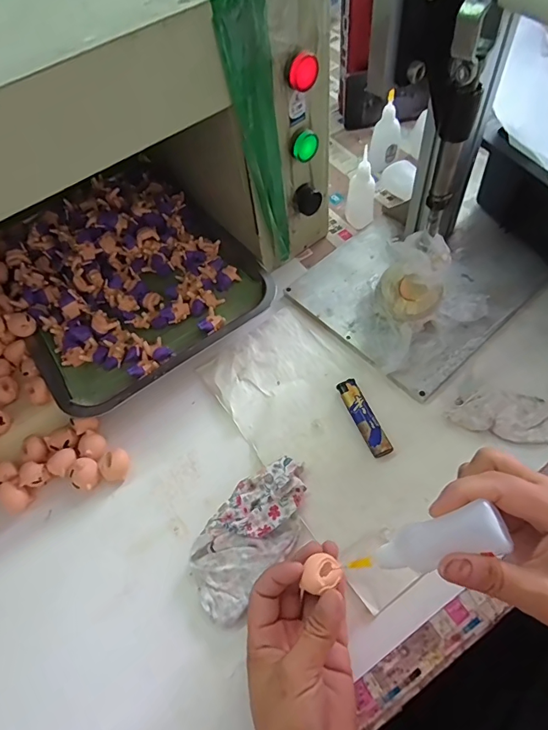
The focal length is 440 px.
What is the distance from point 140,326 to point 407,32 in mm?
360

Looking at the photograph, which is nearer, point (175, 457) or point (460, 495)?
point (460, 495)

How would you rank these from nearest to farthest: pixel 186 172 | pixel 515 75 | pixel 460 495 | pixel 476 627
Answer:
pixel 460 495, pixel 476 627, pixel 515 75, pixel 186 172

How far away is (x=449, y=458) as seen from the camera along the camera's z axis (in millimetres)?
399

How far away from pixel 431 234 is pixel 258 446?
0.808 ft

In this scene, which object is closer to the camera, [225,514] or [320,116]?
[225,514]

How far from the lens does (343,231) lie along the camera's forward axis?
22.21 inches

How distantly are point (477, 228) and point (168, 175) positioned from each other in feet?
1.358

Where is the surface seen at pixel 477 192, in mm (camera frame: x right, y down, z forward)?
(253, -214, 541)

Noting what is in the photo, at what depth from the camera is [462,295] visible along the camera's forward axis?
470mm

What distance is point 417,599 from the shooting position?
0.346m

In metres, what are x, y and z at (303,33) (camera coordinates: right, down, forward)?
(0.024, -0.271, 0.356)

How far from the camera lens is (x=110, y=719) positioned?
12.81 inches

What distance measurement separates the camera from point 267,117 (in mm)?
386

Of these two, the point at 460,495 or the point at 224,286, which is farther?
the point at 224,286

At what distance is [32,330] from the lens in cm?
47.5

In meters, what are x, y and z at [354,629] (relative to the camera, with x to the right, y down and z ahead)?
(0.063, 0.208, 0.341)

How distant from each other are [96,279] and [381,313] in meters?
0.325

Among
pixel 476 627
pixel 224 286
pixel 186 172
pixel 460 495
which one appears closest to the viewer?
pixel 460 495

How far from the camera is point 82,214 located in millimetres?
533

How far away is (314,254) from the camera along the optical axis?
0.552 m

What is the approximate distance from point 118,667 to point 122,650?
0.037ft

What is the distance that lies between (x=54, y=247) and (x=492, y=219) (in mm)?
530
